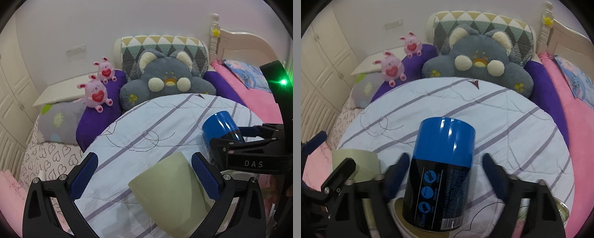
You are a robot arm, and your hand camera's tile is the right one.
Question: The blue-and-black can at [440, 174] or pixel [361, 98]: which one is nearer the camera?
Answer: the blue-and-black can at [440, 174]

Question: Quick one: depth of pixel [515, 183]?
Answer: approx. 6.2 centimeters

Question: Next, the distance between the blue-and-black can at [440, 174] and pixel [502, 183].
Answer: approx. 4.8 centimeters

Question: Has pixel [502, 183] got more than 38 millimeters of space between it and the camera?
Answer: yes

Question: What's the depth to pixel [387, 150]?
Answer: approx. 16.0 centimeters

